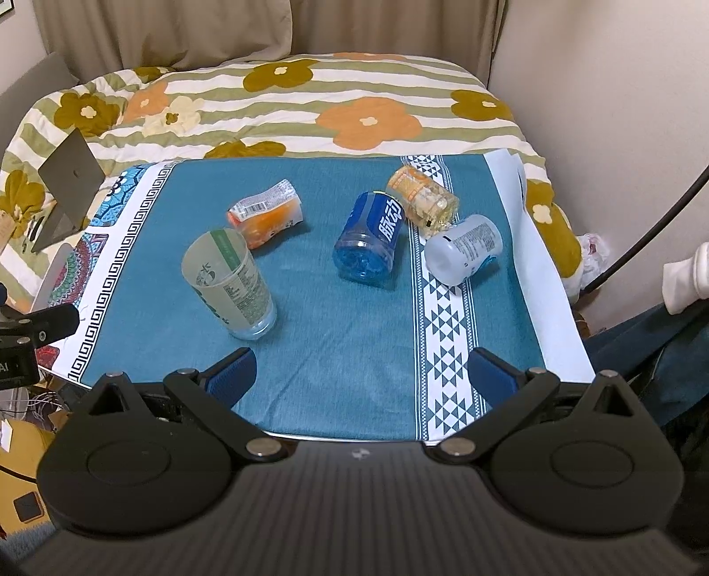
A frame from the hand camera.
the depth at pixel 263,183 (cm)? 47.0 centimeters
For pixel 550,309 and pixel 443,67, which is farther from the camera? Pixel 443,67
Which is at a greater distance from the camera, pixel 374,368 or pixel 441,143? Pixel 441,143
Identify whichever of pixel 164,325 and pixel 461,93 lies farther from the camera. Pixel 461,93
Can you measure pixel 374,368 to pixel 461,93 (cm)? 104.4 centimeters
